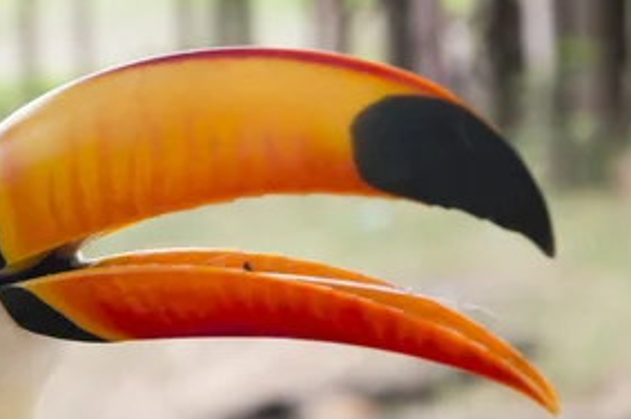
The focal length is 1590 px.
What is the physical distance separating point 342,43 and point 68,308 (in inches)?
325

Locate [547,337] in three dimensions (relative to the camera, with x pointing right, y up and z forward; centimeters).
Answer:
(84, -47, 588)

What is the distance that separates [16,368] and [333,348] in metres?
4.16

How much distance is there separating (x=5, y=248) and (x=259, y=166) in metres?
0.26

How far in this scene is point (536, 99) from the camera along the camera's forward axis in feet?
27.2

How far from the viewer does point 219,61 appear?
1.47m

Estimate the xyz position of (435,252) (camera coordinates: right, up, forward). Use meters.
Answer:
(0.52, -0.19, 6.97)

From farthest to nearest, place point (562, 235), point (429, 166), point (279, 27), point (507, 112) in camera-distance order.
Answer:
point (279, 27) > point (507, 112) > point (562, 235) > point (429, 166)

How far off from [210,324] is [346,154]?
0.67 ft

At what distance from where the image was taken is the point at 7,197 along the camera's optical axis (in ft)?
4.90

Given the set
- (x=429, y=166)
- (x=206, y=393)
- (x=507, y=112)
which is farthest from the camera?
(x=507, y=112)

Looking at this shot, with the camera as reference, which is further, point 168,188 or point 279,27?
point 279,27

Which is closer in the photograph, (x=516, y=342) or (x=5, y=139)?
(x=5, y=139)

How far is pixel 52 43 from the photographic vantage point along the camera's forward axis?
1618 cm

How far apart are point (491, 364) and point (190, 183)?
0.32m

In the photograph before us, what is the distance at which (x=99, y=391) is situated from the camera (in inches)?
225

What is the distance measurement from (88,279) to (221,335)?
0.14 m

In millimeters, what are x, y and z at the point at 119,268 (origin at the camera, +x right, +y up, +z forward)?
(-186, -56, 1499)

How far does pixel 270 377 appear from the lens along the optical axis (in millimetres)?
5521

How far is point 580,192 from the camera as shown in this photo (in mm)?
8194

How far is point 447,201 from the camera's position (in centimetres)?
146

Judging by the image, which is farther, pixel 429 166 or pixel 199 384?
pixel 199 384

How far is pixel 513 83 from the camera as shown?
33.6 ft
